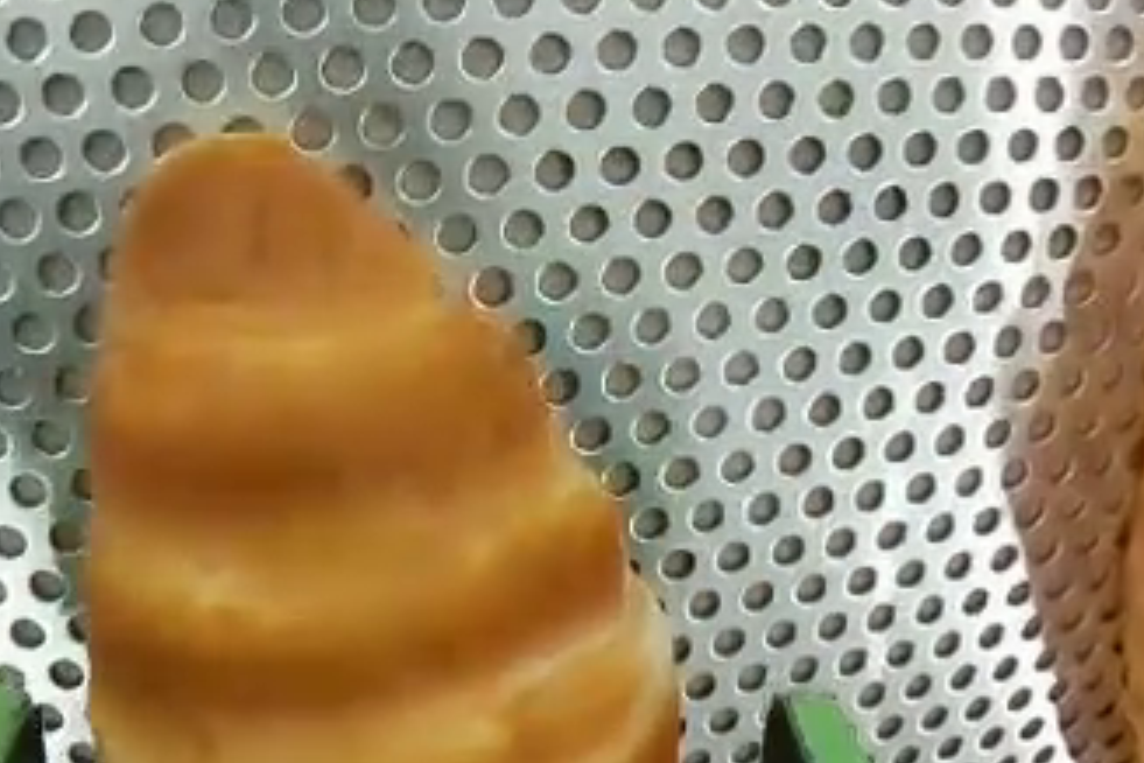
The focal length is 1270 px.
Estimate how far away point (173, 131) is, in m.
0.145
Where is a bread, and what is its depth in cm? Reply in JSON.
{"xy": [386, 694], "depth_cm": 12.2}
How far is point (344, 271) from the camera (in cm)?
12.5
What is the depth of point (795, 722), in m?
0.125
